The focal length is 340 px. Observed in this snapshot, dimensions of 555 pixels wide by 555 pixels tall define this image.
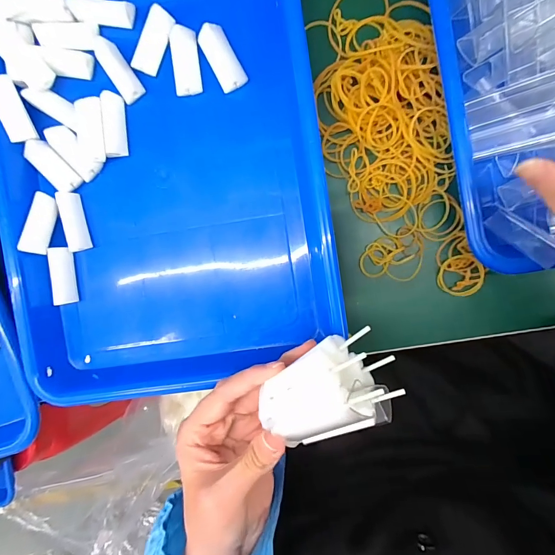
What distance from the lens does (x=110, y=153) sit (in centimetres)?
26.4

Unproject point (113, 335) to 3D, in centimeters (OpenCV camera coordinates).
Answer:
(-13.7, 4.8, 28.7)

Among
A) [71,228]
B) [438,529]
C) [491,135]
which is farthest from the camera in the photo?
[71,228]

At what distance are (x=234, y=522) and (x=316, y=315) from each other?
140 mm

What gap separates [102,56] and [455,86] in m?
0.26

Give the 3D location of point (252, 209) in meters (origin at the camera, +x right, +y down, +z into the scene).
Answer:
(-0.020, -0.055, 0.267)

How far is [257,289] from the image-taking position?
0.27 metres

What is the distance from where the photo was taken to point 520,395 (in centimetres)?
30.8

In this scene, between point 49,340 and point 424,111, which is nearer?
point 424,111

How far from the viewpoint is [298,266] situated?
10.43 inches

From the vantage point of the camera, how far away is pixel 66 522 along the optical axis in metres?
0.69

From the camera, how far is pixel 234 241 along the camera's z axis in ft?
0.88

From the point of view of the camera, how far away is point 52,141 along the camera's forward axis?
26.9cm

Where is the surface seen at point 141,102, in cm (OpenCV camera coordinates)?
(-10.7, -13.8, 26.3)

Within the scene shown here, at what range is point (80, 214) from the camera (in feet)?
0.90

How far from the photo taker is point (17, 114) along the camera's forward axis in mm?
264

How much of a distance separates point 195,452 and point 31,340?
16.4cm

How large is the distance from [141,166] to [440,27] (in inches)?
9.46

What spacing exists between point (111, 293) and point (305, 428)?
0.650 feet

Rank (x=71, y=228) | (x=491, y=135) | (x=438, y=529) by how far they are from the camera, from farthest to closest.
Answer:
(x=71, y=228)
(x=491, y=135)
(x=438, y=529)

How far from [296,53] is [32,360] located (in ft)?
0.99

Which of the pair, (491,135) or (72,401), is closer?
(491,135)

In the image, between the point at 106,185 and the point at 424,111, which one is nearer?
the point at 424,111
